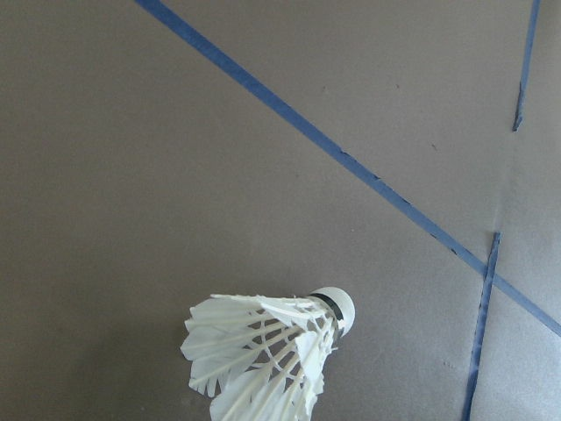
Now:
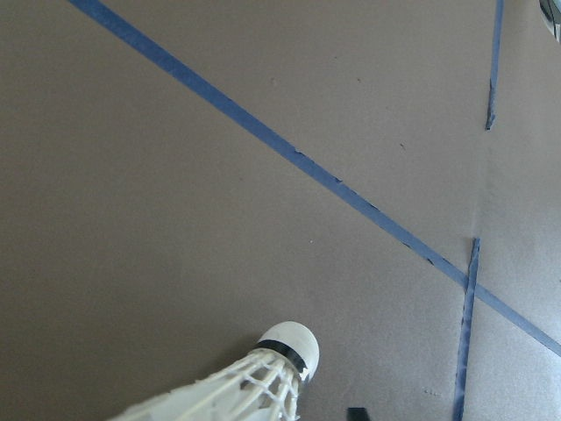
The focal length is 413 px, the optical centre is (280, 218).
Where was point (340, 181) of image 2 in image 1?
[378, 179]
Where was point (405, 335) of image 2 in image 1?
[429, 314]
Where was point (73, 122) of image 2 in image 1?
[169, 127]
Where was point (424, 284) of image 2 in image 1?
[448, 271]
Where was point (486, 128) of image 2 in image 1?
[513, 130]
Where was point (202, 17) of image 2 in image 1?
[267, 34]
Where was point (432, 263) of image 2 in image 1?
[455, 253]
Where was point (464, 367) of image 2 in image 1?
[479, 345]
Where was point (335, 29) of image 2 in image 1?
[378, 39]
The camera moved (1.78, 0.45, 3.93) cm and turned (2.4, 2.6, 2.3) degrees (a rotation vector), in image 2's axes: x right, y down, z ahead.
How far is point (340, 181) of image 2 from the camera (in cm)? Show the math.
Match in image 1: (378, 179)
Lens distortion: small
Without the rotation = (378, 179) rotated by (-2.4, -2.6, -2.3) degrees = (357, 193)
Shift in x = 357 − 340 = 17 px
Pixels from centre = 357 − 280 = 77 px
Depth = (focal length × move right − pixels from centre × move ahead) ÷ shift = (413 × 1.78 − 77 × 3.93) ÷ 17 = (735.14 − 302.61) ÷ 17 = 432.53 ÷ 17 = 25.4 cm
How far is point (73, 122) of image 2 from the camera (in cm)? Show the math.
Match in image 1: (169, 127)
Lens distortion: small
Without the rotation = (169, 127) rotated by (-2.4, -2.6, -2.3) degrees = (146, 149)
Shift in x = 146 − 73 = 73 px
Pixels from centre = 146 − 280 = -134 px
Depth = (focal length × move right − pixels from centre × move ahead) ÷ shift = (413 × 1.78 − (-134) × 3.93) ÷ 73 = (735.14 − (-526.62)) ÷ 73 = 1261.76 ÷ 73 = 17.3 cm
